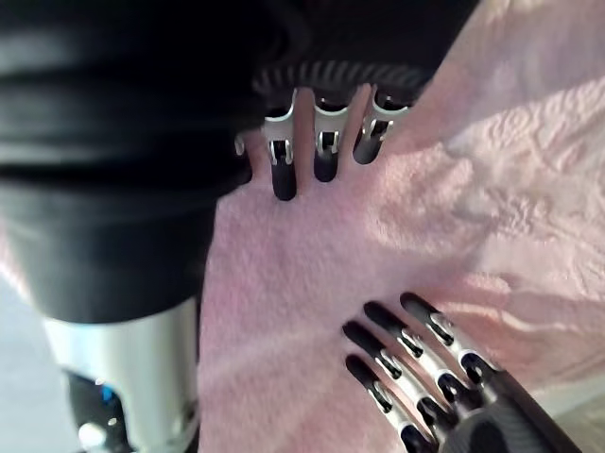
[request] Measure how far the surface at 320,390 and the surface at 473,19 are from each other.
[reply] About 23.0 centimetres
[request] For my depth test, please say which of the surface at 494,72 and the surface at 337,86 is the farther object.
[reply] The surface at 494,72
[request] The surface at 460,92 further away than the surface at 320,390?
[reply] No
[request] Is it the case that the surface at 378,74 lies farther from the camera than the surface at 258,361?
[reply] No
